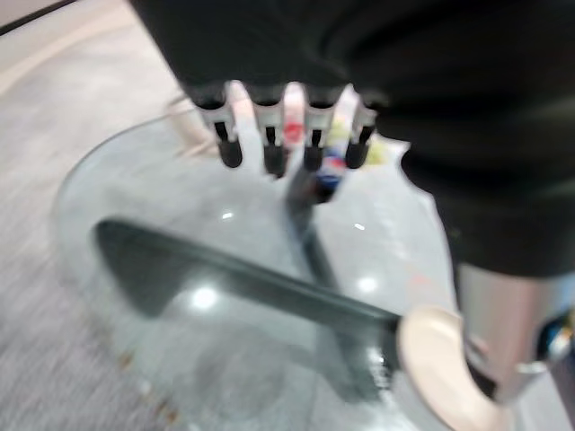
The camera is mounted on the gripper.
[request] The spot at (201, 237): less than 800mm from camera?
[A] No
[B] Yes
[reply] B
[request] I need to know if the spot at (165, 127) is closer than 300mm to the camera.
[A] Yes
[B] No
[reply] B
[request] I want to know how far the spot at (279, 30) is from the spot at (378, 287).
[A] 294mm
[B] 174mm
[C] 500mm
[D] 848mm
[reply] C
